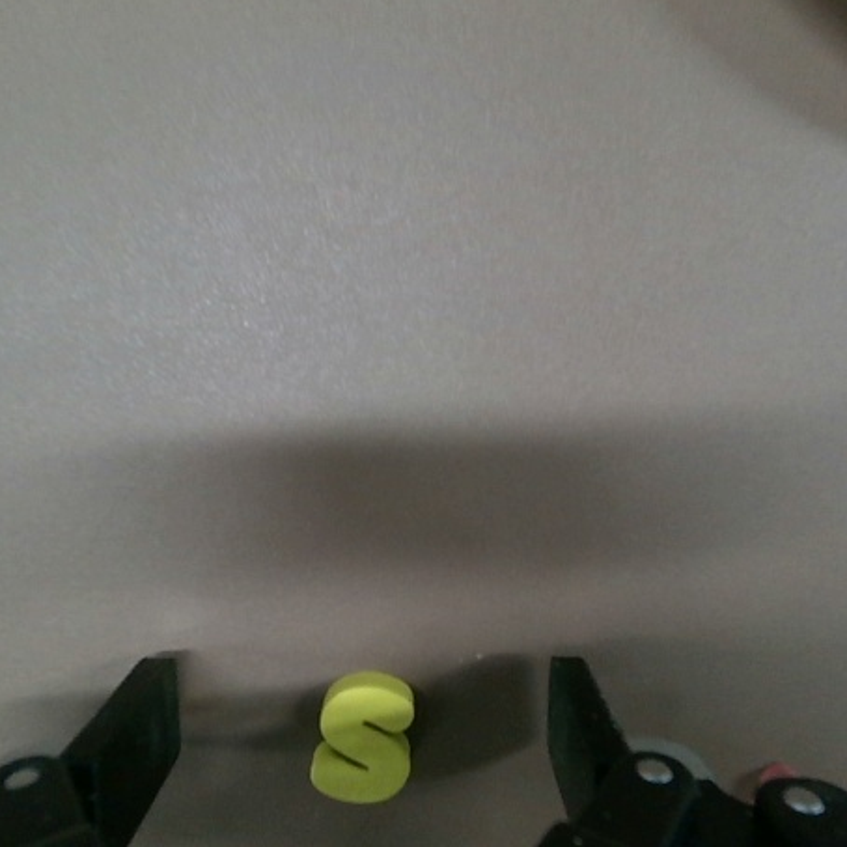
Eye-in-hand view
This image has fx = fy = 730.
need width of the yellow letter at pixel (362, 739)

1.9 centimetres

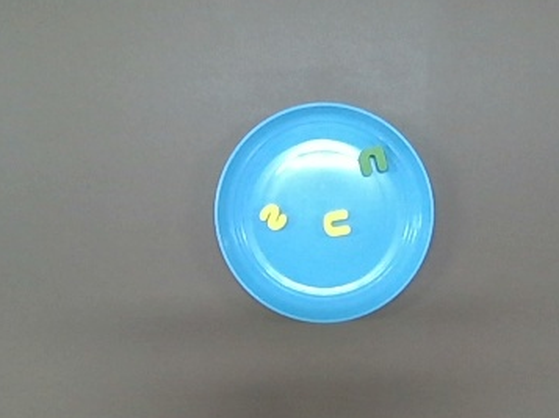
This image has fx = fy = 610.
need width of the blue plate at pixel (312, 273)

19.8 centimetres

